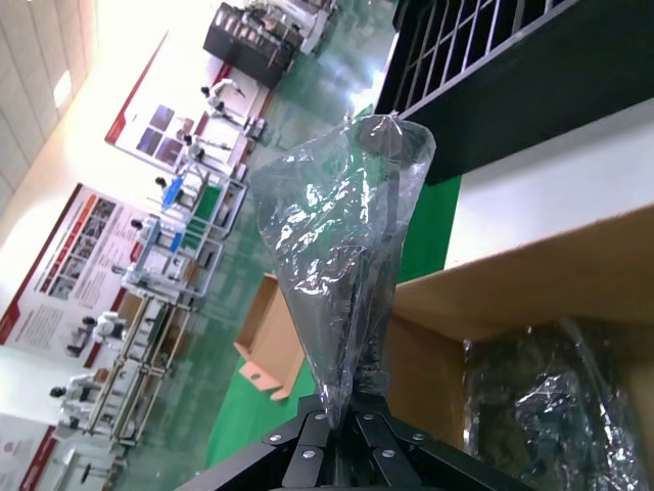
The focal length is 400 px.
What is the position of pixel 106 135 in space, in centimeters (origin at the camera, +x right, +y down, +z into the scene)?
(-362.0, -180.0, 661.6)

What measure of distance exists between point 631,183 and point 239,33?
7577 millimetres

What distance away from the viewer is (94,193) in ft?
21.058

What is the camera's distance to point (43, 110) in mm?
5749

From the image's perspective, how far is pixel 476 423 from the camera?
15.40 inches

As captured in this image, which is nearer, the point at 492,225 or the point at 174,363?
the point at 492,225

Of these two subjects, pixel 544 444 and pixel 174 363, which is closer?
pixel 544 444

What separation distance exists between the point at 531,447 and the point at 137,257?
22.519 ft

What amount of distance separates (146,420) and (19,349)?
2086mm

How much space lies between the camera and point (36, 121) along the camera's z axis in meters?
5.676

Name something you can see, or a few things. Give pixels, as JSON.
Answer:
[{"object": "packaging", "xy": [342, 256]}]

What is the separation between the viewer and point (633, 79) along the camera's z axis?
403 mm

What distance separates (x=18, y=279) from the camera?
19.324 feet

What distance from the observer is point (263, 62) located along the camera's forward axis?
23.417ft

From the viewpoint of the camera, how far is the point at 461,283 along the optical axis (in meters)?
0.339

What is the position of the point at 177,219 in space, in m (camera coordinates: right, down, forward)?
(-2.365, -0.392, 6.440)

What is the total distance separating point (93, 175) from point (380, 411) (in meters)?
7.481
